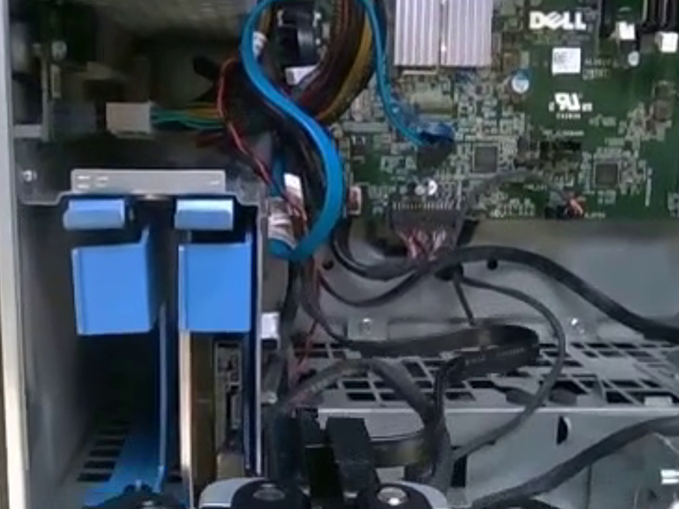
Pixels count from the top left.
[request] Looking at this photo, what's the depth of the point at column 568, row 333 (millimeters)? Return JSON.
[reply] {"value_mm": 384}
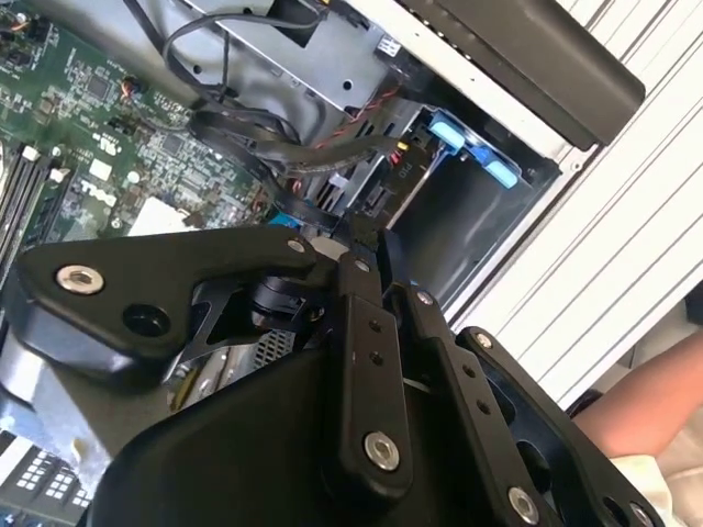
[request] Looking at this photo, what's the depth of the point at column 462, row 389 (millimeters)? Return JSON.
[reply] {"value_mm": 85}
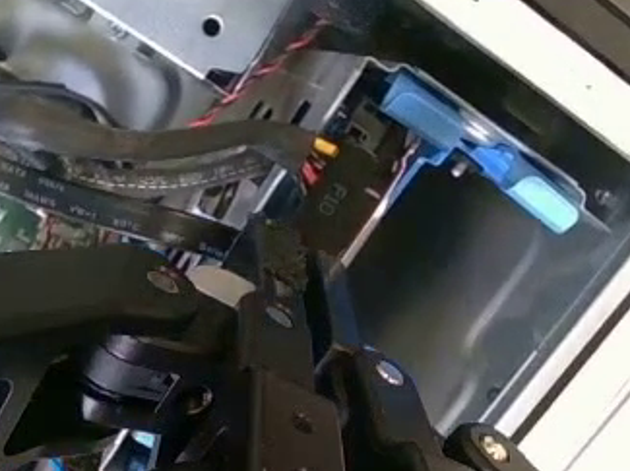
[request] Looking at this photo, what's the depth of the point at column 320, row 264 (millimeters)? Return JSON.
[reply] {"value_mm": 154}
